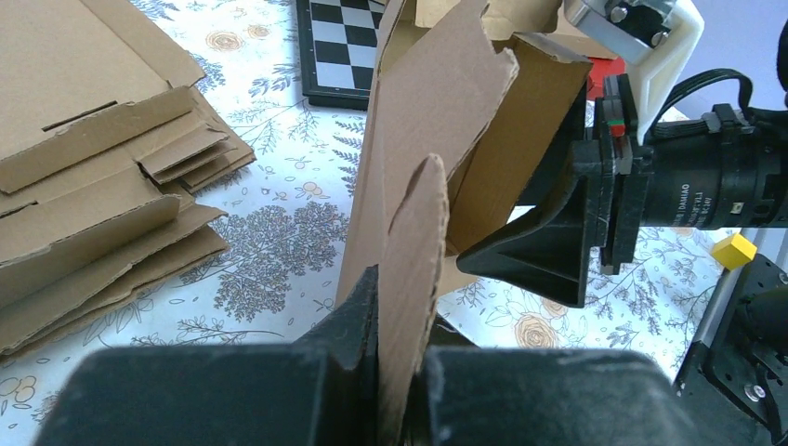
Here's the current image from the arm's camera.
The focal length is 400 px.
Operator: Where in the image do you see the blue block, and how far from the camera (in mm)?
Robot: This photo doesn't show any blue block.
Operator: Does the small yellow block measure less than 20mm from side to side? True or false?
Robot: False
